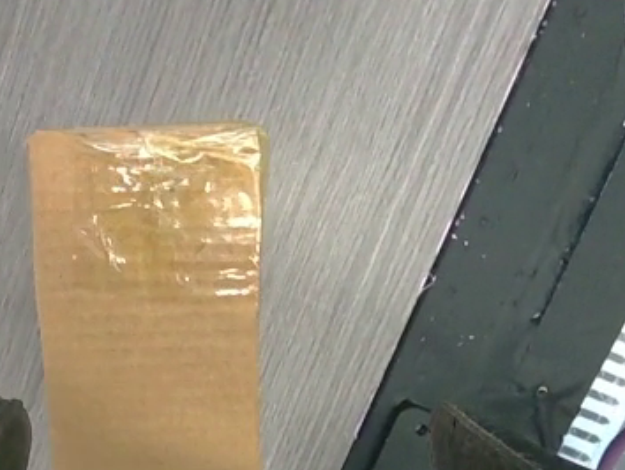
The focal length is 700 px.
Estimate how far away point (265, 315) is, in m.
0.344
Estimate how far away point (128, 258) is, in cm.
15.4
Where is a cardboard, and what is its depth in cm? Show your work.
Position in the image: (145, 212)
Opposite edges: (41, 326), (256, 317)
Span in the image = √((256 - 41)² + (326 - 317)²) = 215 px
Actual span ≈ 4.9 cm
Distance = focal length × actual span / span in the image = 700 × 4.9 / 215 = 16.0 cm
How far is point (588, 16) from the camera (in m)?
0.325
